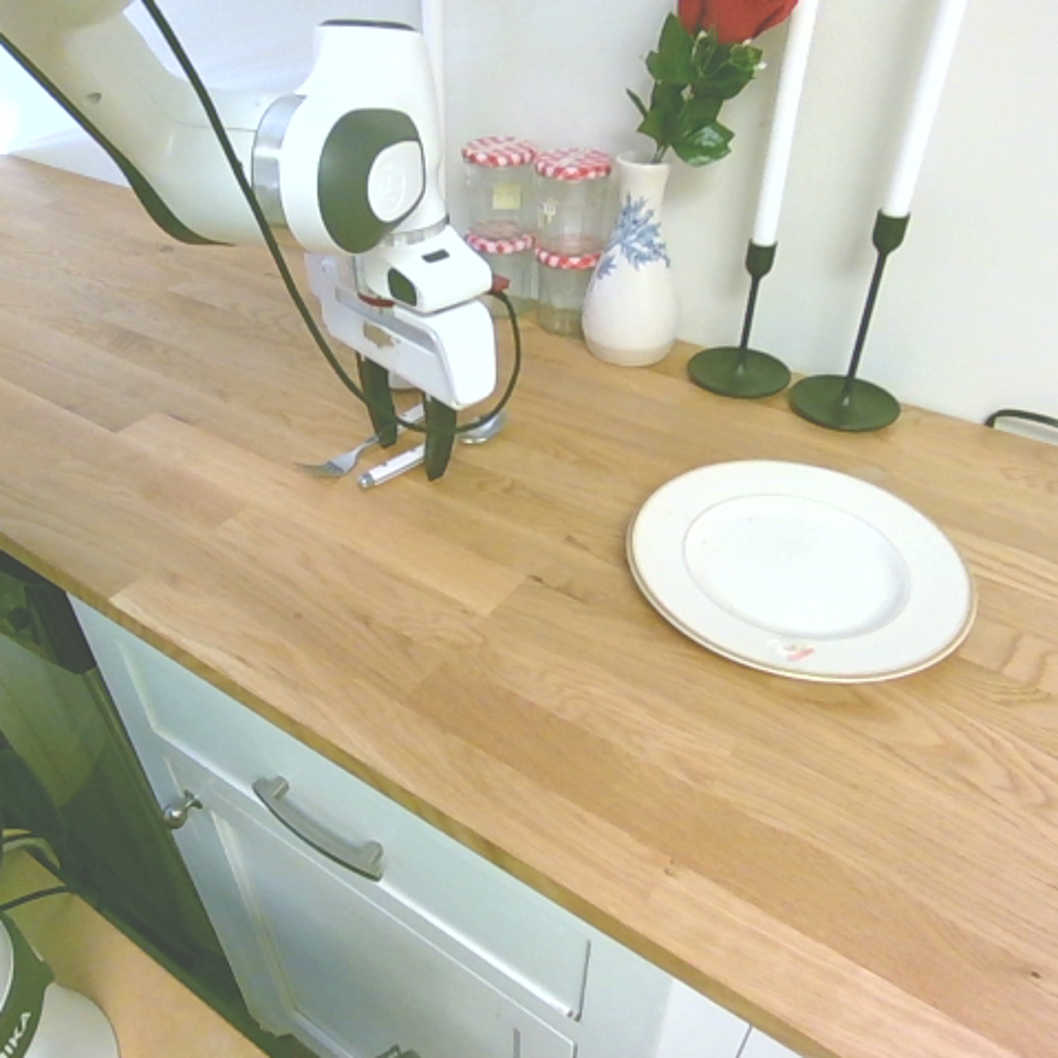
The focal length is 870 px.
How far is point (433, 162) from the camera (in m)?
0.610
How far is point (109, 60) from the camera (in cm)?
46.6
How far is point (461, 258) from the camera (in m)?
0.634
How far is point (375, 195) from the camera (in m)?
0.529
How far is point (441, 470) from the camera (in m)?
0.746
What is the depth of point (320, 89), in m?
0.525
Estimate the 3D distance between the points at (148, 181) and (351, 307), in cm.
20.6
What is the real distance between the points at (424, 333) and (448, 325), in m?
0.038
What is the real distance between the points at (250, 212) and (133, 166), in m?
0.076
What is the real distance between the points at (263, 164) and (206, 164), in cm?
4.1
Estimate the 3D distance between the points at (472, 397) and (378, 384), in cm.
14.7
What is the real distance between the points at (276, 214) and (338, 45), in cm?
11.7
